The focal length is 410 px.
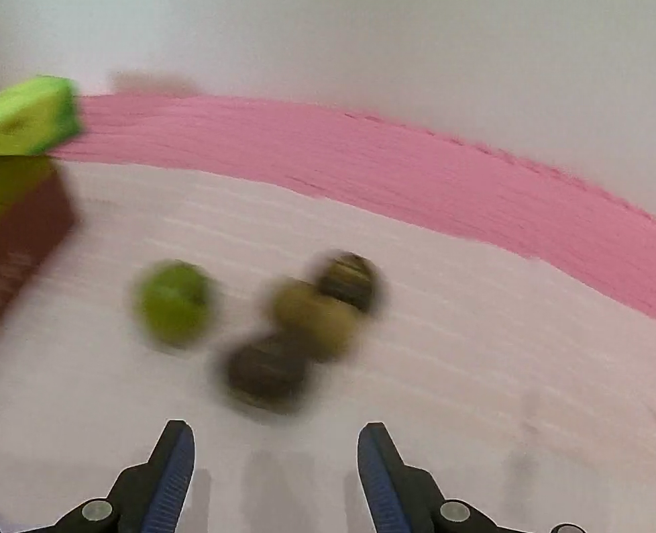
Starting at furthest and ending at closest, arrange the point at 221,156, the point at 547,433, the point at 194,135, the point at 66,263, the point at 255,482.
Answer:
the point at 194,135 → the point at 221,156 → the point at 66,263 → the point at 547,433 → the point at 255,482

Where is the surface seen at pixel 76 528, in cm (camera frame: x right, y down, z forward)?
(-4.7, 4.9, 5.6)

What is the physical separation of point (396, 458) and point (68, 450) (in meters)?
0.136

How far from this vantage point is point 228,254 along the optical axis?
229mm

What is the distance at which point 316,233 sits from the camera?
0.811ft

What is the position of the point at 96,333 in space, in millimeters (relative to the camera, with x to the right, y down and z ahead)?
(-115, 31, 181)

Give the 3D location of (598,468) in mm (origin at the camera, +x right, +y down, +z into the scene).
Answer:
(135, 89, 151)

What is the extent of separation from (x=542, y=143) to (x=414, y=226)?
0.192 meters

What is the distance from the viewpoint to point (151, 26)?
0.359 metres

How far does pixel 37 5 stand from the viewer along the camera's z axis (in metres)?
0.346

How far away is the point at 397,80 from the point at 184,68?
21.9 cm

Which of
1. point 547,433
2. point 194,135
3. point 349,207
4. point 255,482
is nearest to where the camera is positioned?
point 255,482

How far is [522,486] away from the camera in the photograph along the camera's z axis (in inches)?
5.71

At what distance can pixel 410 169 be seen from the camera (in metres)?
0.312

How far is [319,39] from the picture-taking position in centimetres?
34.1

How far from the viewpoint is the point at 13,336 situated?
173 millimetres

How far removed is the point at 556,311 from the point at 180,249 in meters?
0.225

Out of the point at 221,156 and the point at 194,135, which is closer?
the point at 221,156

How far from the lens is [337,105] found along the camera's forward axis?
38.1cm

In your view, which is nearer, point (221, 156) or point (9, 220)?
point (9, 220)

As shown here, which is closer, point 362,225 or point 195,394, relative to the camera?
point 195,394

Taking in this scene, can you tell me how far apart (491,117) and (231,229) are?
0.851 feet

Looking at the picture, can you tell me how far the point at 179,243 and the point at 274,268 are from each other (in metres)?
0.061
